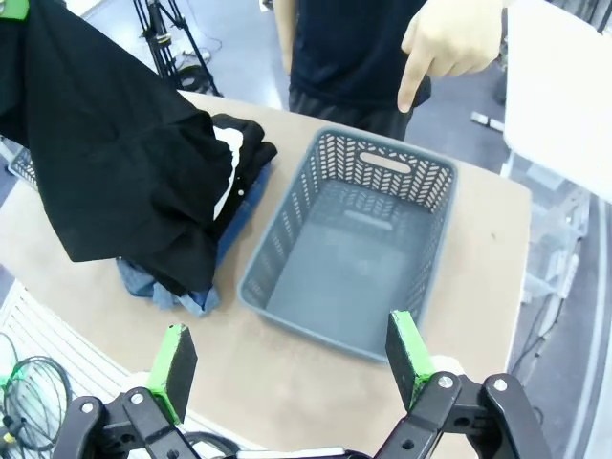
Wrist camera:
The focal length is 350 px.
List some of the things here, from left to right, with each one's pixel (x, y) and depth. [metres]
gray plastic basket: [21, 165]; 0.607 m
blue denim garment: [137, 281]; 0.527 m
black tripod: [199, 78]; 2.088 m
gray plastic basket: [356, 237]; 0.570 m
white table: [558, 117]; 0.699 m

